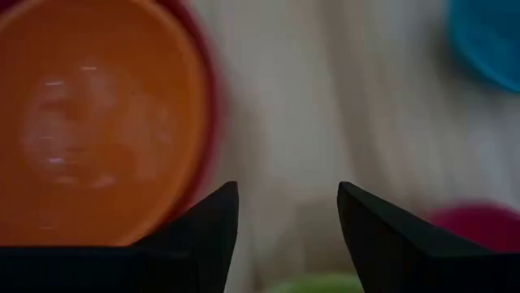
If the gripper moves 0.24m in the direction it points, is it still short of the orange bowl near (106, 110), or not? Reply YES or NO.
NO
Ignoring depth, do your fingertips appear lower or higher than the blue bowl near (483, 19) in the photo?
lower
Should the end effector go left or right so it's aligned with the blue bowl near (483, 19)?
right
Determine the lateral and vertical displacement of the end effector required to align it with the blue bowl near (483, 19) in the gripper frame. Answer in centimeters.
right: 18.4cm, up: 8.0cm
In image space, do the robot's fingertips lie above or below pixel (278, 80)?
below
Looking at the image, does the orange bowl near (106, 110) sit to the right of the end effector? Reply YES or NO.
NO
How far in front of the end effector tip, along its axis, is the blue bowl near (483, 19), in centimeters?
15.8cm
